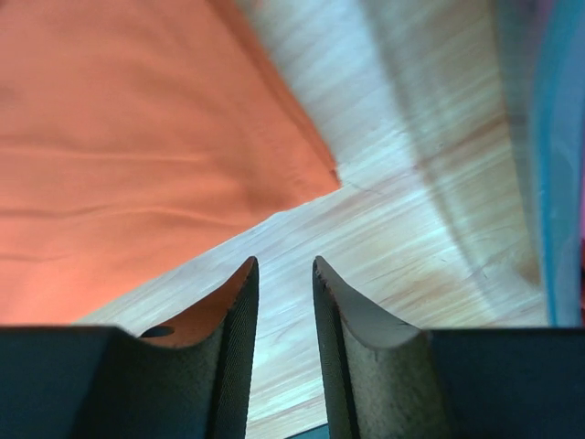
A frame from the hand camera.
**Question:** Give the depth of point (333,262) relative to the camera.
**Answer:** Approximately 20.5 centimetres.

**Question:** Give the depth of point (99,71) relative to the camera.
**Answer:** Approximately 12.2 centimetres.

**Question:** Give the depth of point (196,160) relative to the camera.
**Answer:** Approximately 15.0 centimetres.

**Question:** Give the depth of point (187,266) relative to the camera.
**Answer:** Approximately 19.4 centimetres.

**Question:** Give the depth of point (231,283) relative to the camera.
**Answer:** Approximately 11.2 centimetres.

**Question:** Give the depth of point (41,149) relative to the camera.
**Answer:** Approximately 13.9 centimetres.

